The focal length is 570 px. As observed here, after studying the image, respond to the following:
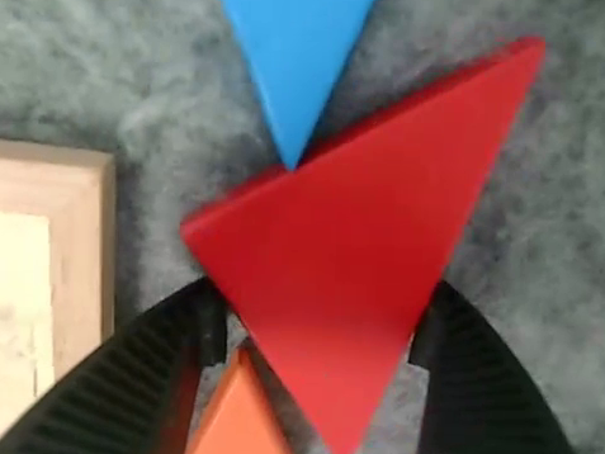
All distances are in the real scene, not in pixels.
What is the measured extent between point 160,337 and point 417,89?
0.064 m

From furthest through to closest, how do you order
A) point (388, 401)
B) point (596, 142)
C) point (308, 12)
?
1. point (388, 401)
2. point (596, 142)
3. point (308, 12)

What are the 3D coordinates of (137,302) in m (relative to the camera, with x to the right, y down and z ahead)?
(-0.035, 0.016, 0.121)

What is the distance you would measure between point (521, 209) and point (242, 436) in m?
0.074

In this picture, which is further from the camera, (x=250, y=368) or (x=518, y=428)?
(x=250, y=368)

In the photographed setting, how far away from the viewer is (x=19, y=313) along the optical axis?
0.116 m

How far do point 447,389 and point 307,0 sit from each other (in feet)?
0.213

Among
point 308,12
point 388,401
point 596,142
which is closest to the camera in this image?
point 308,12

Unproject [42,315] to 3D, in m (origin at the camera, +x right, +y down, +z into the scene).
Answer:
(-0.054, 0.018, 0.116)

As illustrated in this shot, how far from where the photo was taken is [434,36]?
0.324 feet

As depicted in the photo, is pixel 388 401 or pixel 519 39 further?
pixel 388 401

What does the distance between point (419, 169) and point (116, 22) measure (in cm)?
5.8

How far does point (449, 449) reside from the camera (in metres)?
0.084

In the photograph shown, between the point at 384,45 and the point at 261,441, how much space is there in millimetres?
86

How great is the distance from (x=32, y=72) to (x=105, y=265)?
3.8 cm

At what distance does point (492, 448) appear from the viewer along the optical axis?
0.277ft

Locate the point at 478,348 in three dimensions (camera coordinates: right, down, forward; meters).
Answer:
(0.030, 0.021, 0.104)

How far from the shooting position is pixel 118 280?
0.388ft

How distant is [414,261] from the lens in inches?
4.33

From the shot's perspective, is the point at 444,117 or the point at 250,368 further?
the point at 250,368

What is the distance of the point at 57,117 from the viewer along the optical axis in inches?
4.00

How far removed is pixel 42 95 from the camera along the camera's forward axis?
0.328 feet

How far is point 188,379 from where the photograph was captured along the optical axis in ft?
0.339
